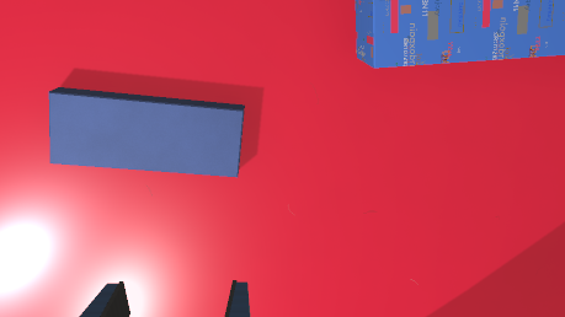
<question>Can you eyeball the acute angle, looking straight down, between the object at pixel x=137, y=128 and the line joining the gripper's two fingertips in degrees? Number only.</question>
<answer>8</answer>
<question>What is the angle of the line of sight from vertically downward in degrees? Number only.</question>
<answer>20</answer>
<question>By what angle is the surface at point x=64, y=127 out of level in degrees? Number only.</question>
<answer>0</answer>
